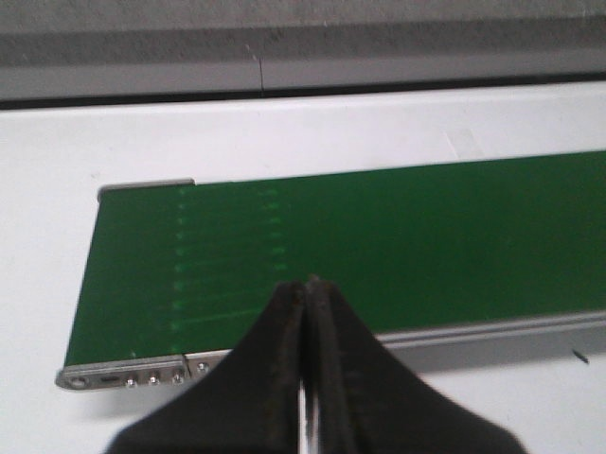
the camera and the spot at pixel (135, 137) more than 20 cm apart? Yes or no? yes
The spot at pixel (14, 245): more than 80 cm from the lens or not? Yes or no? no
Which one's further back, the spot at pixel (352, 55) or the spot at pixel (403, 390)? the spot at pixel (352, 55)
What's the camera's distance to the spot at pixel (353, 195)? 38.7 cm
The spot at pixel (562, 410) closer than 70 cm to the lens? Yes or no? yes
